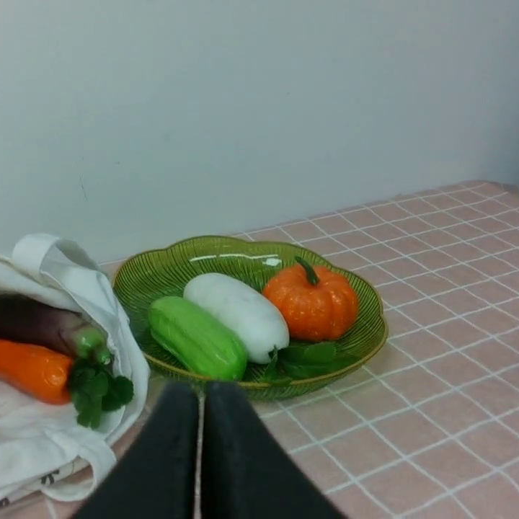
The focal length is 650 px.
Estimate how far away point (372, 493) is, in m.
0.433
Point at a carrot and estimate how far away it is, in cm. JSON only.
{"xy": [11, 362], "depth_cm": 48.6}
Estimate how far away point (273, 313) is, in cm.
54.3
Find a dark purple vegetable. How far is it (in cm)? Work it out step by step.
Location: (22, 321)
Endpoints: (38, 344), (47, 304)
Size in the image = sqrt((47 - 38)**2 + (344 - 304)**2) = 41 px
Real size ~ 3.1 cm
Depth = focal length * real size / size in the image = 650 * 3.1 / 41 = 49.1 cm
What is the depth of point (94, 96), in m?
0.620
